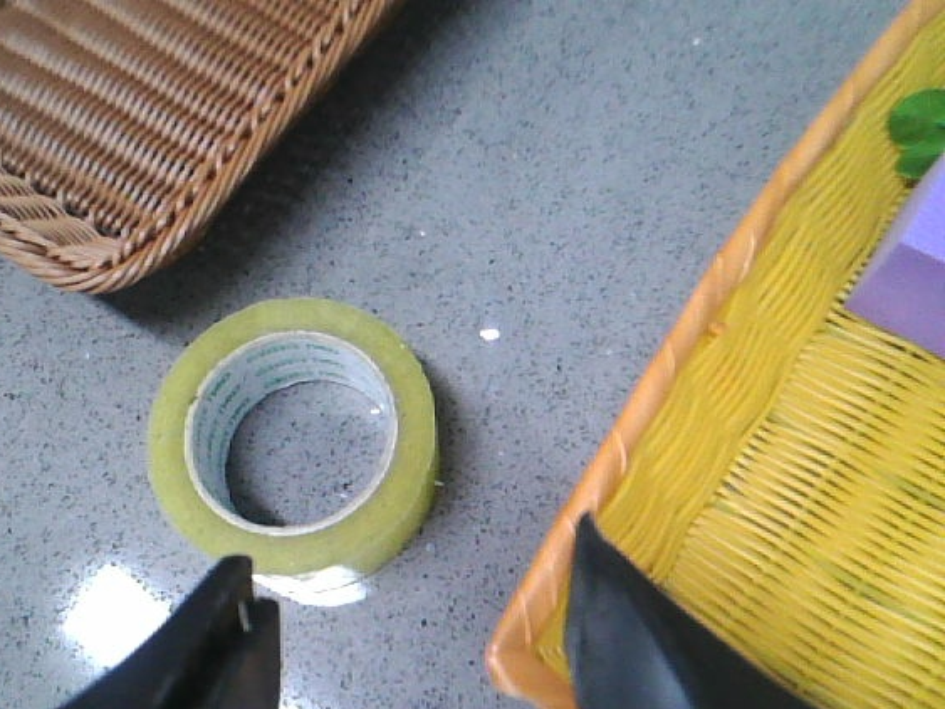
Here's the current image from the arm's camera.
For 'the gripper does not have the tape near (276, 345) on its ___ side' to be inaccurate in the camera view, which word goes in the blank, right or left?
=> Left
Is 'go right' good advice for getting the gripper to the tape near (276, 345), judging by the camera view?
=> No
